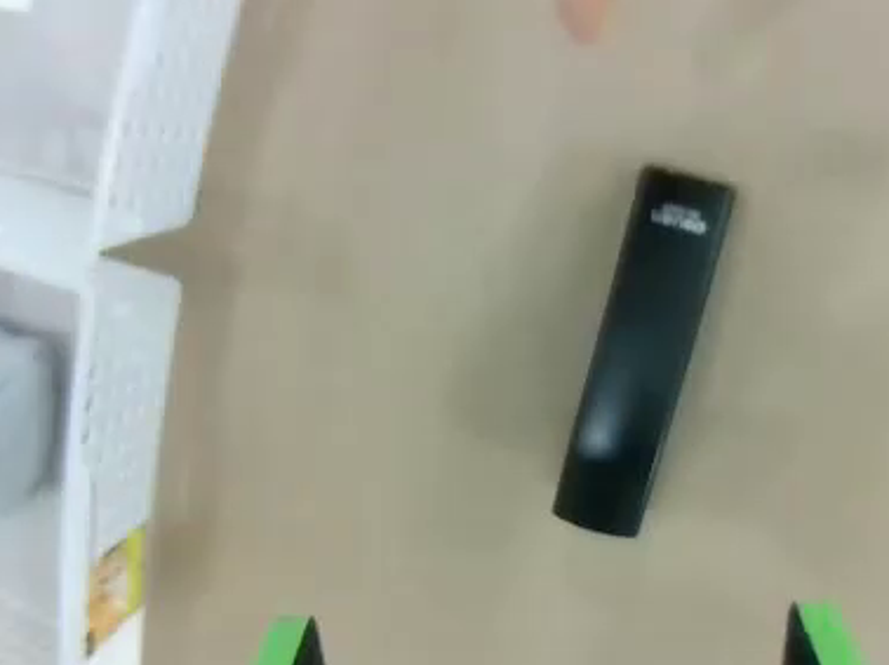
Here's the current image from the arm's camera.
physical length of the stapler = 4.3 inches
